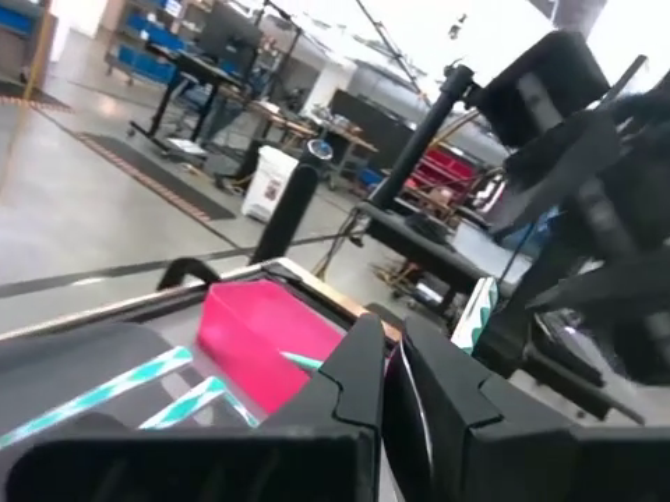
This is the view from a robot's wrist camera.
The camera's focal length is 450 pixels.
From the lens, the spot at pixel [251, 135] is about 496.6 centimetres away.
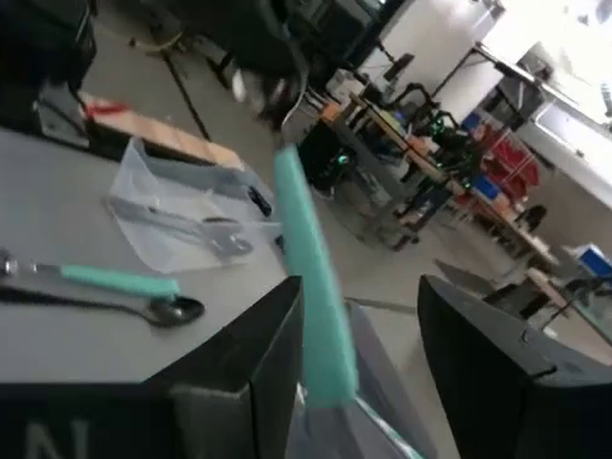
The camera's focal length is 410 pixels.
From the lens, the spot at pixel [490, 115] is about 490.9 centimetres away.
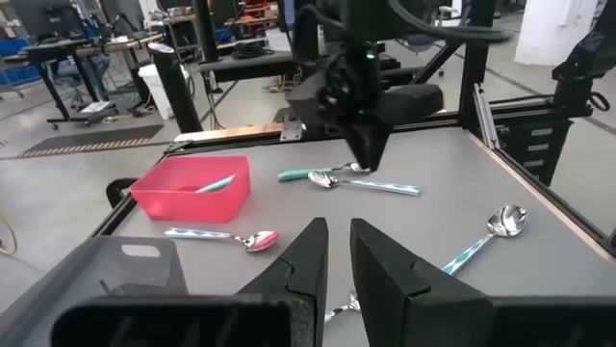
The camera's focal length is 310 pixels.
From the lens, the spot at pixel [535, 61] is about 379.4 centimetres away.
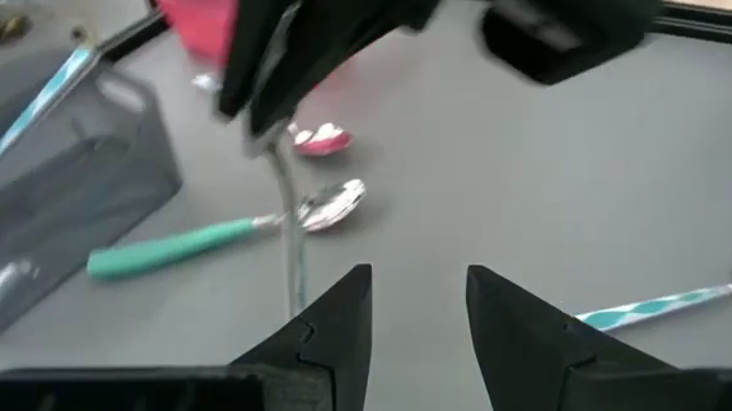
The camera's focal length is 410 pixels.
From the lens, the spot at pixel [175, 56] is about 47.7 centimetres away.
